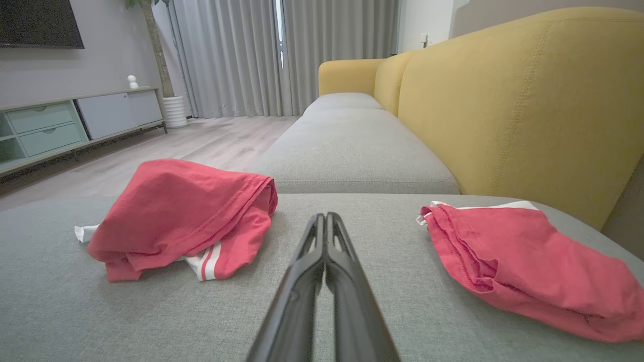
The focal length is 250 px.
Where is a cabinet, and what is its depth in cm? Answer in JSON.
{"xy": [60, 125], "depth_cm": 166.8}
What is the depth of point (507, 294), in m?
0.185
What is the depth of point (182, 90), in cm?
340.4
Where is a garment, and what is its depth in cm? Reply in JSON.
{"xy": [181, 216], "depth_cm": 25.7}
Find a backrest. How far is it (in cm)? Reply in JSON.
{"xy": [529, 100], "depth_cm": 44.8}
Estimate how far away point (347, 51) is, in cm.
313.7
